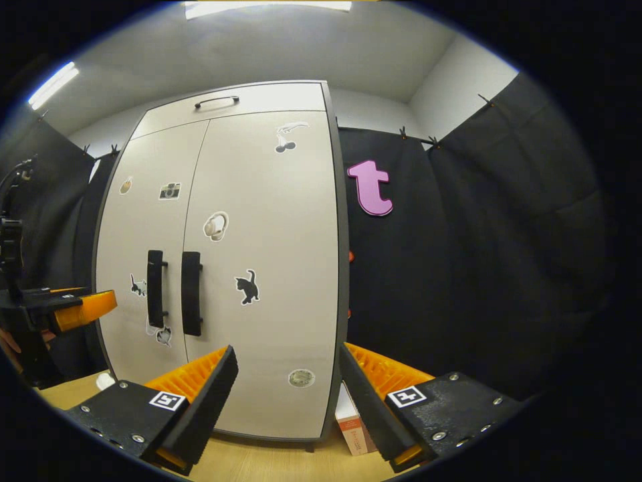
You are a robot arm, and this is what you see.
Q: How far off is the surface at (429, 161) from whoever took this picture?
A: ~858 mm.
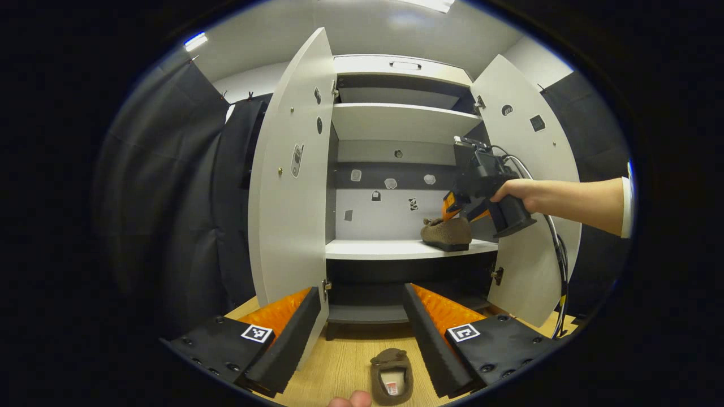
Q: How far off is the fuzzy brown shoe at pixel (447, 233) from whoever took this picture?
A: ~389 mm.
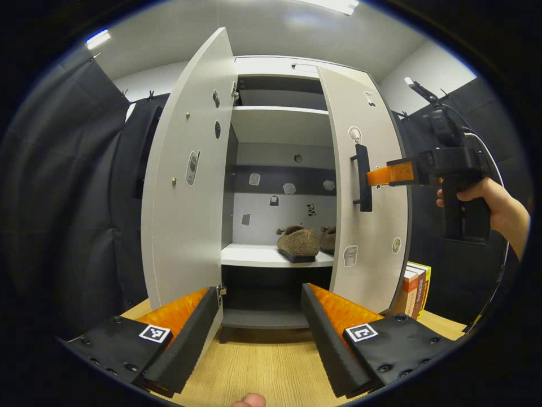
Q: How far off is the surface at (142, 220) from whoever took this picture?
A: ~141 mm.
